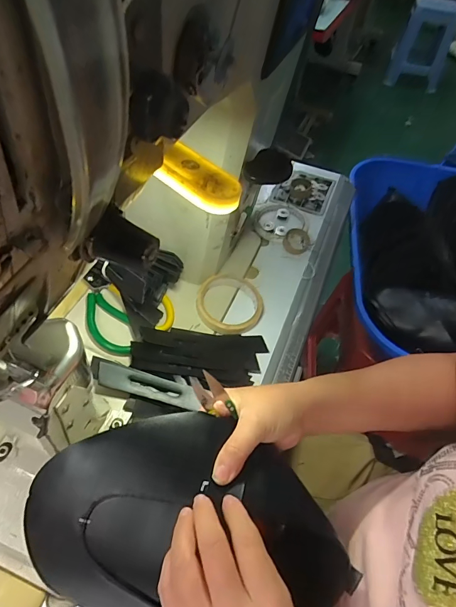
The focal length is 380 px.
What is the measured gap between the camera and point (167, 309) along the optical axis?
1.676 ft

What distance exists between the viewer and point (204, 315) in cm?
50.3

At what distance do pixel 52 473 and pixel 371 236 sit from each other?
2.644 feet

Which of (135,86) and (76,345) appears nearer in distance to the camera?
(135,86)

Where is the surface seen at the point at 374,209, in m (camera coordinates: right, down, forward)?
(0.356, -0.229, 0.923)

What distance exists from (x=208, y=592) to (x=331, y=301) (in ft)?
2.963

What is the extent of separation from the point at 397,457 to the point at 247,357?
0.241 metres

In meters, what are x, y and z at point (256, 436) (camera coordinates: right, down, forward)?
(0.022, 0.104, 0.296)

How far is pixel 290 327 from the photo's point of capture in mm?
533

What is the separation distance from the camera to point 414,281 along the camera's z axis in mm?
726

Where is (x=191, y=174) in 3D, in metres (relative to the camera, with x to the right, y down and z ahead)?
(-0.023, -0.082, 0.240)

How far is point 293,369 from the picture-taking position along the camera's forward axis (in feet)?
1.659

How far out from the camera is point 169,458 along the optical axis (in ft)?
0.984

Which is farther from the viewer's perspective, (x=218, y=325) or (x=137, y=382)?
(x=218, y=325)

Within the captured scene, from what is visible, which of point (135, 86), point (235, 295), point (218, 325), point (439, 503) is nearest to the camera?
point (135, 86)

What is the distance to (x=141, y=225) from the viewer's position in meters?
0.474

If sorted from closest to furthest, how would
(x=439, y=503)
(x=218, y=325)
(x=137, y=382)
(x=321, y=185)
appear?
(x=439, y=503), (x=137, y=382), (x=218, y=325), (x=321, y=185)

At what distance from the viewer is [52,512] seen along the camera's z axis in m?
0.283

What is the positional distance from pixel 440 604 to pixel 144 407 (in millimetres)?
303

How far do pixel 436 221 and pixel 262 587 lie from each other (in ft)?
2.838

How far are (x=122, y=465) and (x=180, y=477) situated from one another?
4.5 cm

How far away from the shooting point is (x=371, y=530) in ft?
1.169

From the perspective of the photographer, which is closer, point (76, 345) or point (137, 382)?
point (76, 345)
